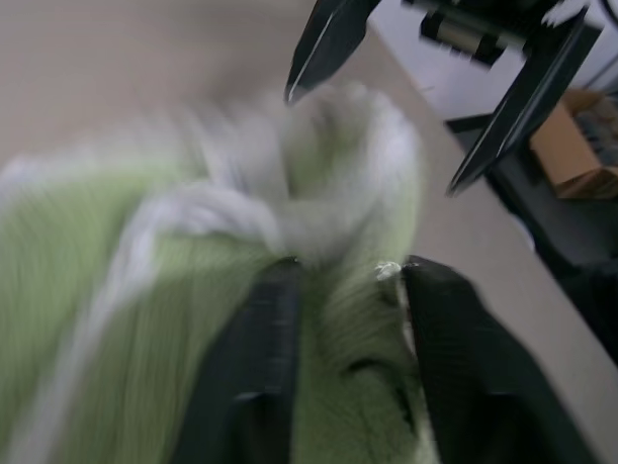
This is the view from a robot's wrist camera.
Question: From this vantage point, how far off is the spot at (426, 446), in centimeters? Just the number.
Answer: 8

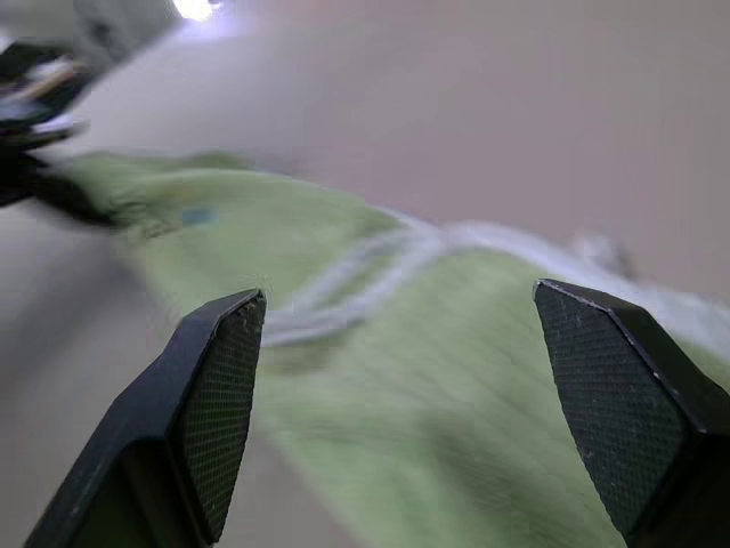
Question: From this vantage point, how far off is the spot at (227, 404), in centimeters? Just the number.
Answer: 8

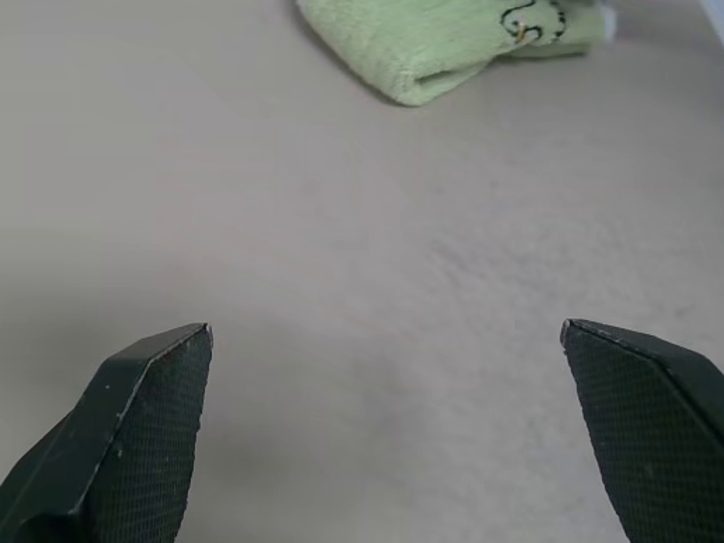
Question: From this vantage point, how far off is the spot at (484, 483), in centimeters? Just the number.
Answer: 17

